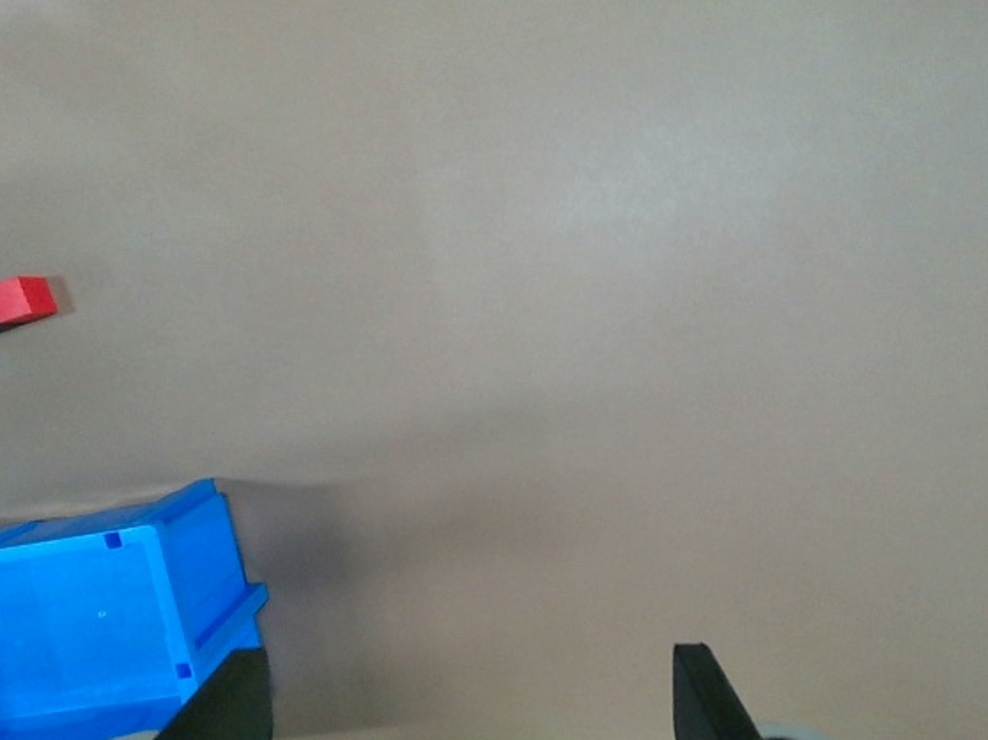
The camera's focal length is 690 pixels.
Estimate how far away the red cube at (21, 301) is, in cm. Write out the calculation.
Physical size ≈ 4.0 cm
Endpoints: (15, 279), (27, 321)
Apparent size = √((27 - 15)² + (321 - 279)²) = 44 px
Distance from the camera = focal length × physical size / apparent size = 690 × 4.0 / 44 = 62.7 cm
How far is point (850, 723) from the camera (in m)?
0.69
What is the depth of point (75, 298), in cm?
65.8
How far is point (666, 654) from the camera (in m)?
0.69
